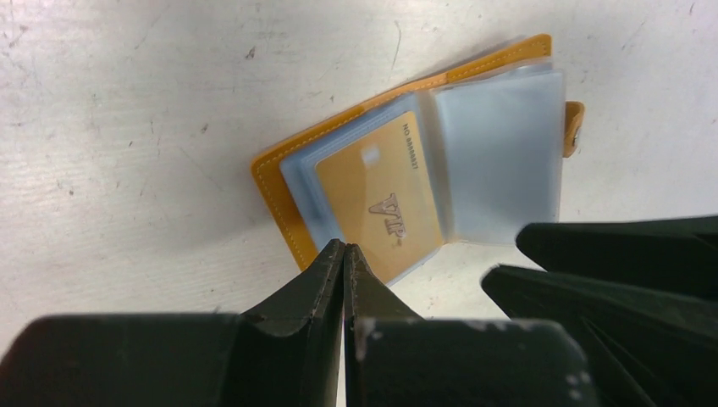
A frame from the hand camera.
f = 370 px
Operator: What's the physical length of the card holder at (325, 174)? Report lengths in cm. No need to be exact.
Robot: 17 cm
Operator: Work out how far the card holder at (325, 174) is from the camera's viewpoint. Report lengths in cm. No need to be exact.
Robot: 16 cm
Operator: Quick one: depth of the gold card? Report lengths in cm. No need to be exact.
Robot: 17 cm
